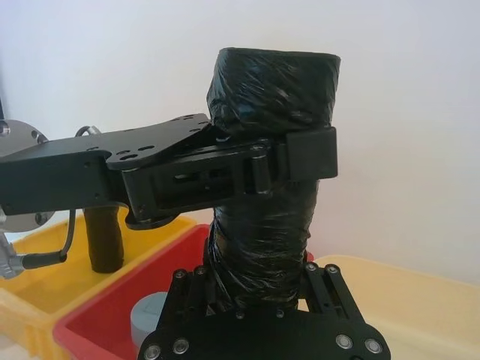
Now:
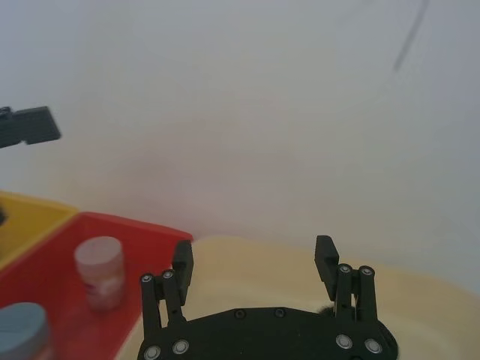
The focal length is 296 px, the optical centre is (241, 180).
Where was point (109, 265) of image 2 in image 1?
hidden
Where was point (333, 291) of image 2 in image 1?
on the gripper
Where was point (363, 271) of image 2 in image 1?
on the gripper
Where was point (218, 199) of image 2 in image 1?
[348, 233]
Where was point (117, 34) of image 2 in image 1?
hidden
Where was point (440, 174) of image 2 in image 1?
out of view
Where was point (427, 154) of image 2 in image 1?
out of view
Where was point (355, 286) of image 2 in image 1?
on the gripper
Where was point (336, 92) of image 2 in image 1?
out of view
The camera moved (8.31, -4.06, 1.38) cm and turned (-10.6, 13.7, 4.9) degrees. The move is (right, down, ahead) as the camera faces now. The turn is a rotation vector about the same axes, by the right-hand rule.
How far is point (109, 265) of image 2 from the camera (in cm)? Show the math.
In image 1: hidden, so can't triangulate
Depth by eye ≈ 33.3 cm
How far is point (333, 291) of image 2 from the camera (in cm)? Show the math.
In image 1: it moves with the camera, so can't triangulate
Depth by eye ≈ 14.5 cm
